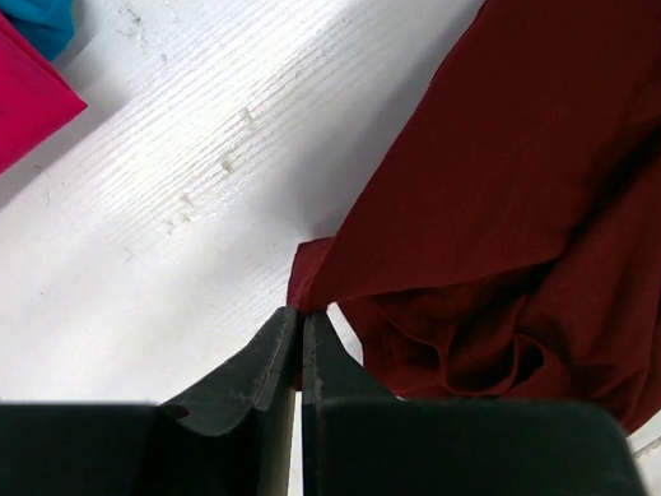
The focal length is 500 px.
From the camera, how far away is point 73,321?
293 millimetres

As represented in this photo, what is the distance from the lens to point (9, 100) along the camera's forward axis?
20.4 cm

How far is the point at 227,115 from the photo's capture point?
268 mm

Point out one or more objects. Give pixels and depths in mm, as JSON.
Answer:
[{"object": "maroon cloth", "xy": [517, 177], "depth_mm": 265}]

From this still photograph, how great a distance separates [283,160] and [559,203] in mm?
153

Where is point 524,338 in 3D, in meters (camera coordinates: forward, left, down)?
(0.272, -0.106, 0.050)

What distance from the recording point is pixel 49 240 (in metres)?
0.28

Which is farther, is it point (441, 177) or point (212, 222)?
point (212, 222)

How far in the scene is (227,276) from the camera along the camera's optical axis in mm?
293

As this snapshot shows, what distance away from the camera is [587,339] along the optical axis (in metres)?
0.28

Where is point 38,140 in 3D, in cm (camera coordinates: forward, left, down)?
(22.1, 13.1, -4.8)

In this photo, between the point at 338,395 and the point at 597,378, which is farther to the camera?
the point at 597,378

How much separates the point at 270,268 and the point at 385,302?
0.232 feet

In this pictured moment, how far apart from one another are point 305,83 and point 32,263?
0.611ft

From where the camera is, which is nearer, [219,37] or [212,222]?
[219,37]

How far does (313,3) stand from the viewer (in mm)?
257

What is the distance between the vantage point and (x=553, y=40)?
0.25 m

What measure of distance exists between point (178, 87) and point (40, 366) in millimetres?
190
